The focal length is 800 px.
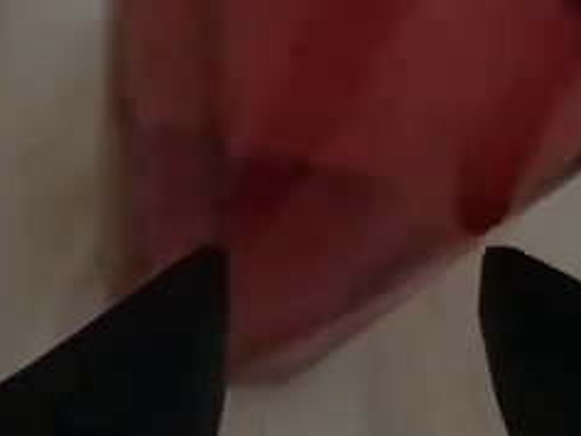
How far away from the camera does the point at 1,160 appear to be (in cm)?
17.3

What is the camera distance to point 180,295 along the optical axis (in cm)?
8.9

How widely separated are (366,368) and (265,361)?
30mm

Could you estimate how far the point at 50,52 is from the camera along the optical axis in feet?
0.624

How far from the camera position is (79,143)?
18.1cm

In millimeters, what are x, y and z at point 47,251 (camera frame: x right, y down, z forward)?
(-50, 7, 166)

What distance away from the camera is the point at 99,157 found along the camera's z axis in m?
0.180

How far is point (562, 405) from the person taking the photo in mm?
84

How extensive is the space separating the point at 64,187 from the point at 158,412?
113 millimetres

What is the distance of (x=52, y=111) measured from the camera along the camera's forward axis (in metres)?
0.182

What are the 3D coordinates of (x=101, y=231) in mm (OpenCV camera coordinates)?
(-41, 3, 172)

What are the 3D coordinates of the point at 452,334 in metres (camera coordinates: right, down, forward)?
(0.038, 0.027, 0.187)

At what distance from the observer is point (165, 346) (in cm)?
7.6

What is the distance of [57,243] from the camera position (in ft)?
0.549
